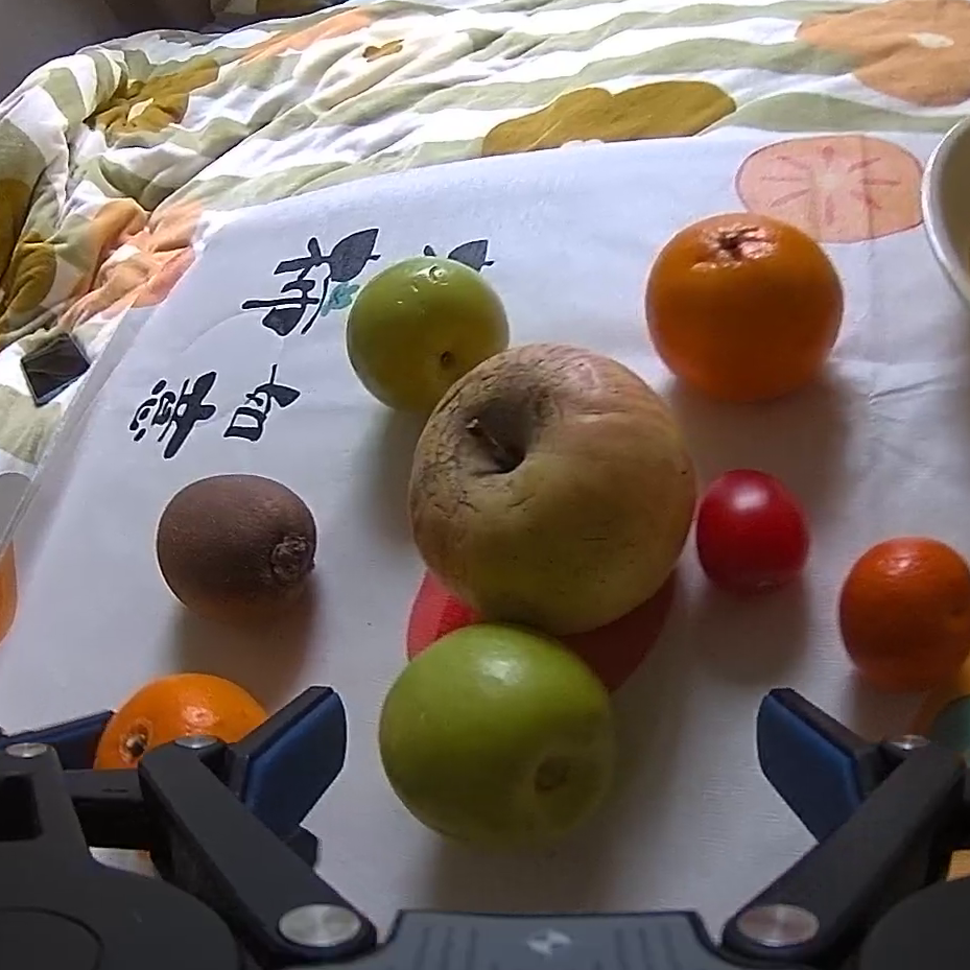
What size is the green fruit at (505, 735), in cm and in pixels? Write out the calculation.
Physical size ≈ 5.1 cm
Edge pixels: (379, 735), (612, 735)
Size in the image = 612 - 379 = 233 px
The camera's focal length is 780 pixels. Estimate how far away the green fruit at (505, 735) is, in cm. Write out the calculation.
Distance from the camera = focal length × physical size / size in the image = 780 × 5.1 / 233 = 17.1 cm
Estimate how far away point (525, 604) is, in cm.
18.0
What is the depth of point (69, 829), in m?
0.068
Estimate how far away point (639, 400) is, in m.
0.179
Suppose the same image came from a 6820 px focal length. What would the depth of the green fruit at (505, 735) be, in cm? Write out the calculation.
Distance from the camera = focal length × physical size / size in the image = 6820 × 5.1 / 233 = 149.3 cm
